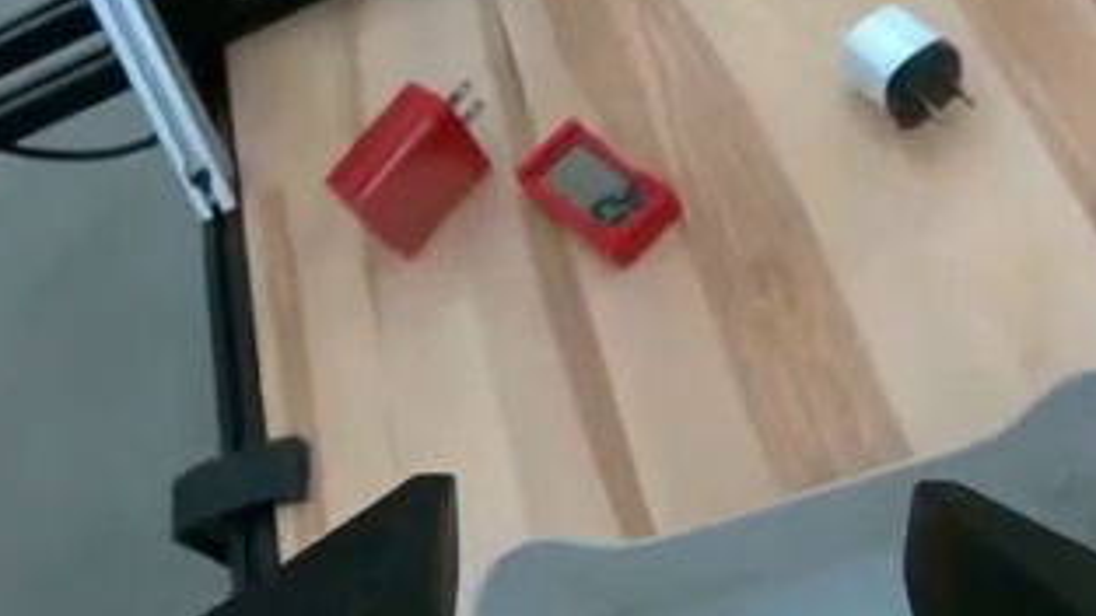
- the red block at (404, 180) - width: 6 centimeters
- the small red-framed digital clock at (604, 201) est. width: 3 centimeters
